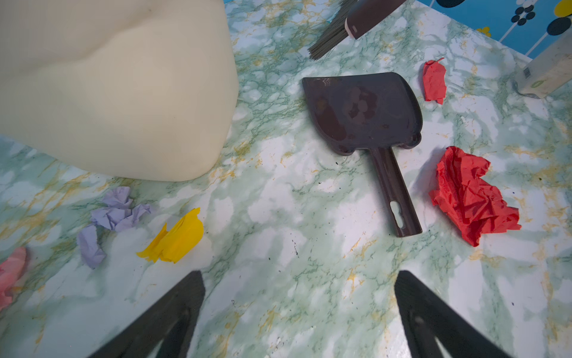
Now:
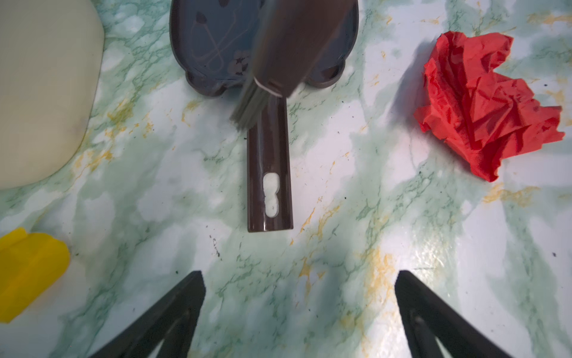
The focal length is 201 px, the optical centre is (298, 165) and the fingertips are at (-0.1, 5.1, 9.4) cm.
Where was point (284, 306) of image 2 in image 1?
[336, 297]
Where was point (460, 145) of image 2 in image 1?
[456, 219]
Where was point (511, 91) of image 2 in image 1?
[488, 192]
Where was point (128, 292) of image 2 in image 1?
[237, 264]
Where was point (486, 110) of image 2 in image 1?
[472, 200]
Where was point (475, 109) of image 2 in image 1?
[466, 198]
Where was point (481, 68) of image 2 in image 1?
[471, 175]
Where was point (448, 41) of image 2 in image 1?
[452, 152]
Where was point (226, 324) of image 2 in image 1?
[298, 299]
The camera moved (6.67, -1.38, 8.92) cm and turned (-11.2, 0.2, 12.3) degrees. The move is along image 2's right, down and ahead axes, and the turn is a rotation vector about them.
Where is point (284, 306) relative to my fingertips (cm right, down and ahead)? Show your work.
In image 1: (336, 297)
Lens distortion: small
With the camera's turn undone = (336, 297) rotated by (11.2, -0.2, -12.3) degrees = (352, 237)
Parallax in y = 237 - 306 = -69 px
Pixels from centre = 237 - 165 = 72 px
Depth = (focal length * move down - pixels from centre * move ahead) / parallax = (201 * (-1.38) - 72 * 8.92) / (-69) = (-277.38 - 642.24) / (-69) = -919.62 / (-69) = 13.3 cm
Right of the camera ~ -0.9 cm
Down from the camera ~ 8.8 cm
From the fingertips = (right, down, depth) - fingertips = (-0.9, 8.8, 13.3) - (-0.1, 5.1, 9.4) = (-0.8, 3.7, 3.9) cm
Between the fingers? no
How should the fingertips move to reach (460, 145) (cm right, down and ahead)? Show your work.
In image 1: (456, 219)
Lens distortion: small
With the camera's turn undone = (456, 219) rotated by (11.2, -0.2, -12.3) degrees = (456, 145)
Parallax in x = 456 - 460 = -4 px, too small to triangulate
Depth by eye ~ 14.0 cm
Right of the camera = (x - centre x) * depth / focal length = (460 - 298) * 14.0 / 201 = 11.3 cm
Down from the camera = (y - centre y) * depth / focal length = (145 - 165) * 14.0 / 201 = -1.4 cm
From the fingertips = (right, down, depth) - fingertips = (11.3, -1.4, 14.0) - (-0.1, 5.1, 9.4) = (11.4, -6.5, 4.6) cm
Between the fingers? no
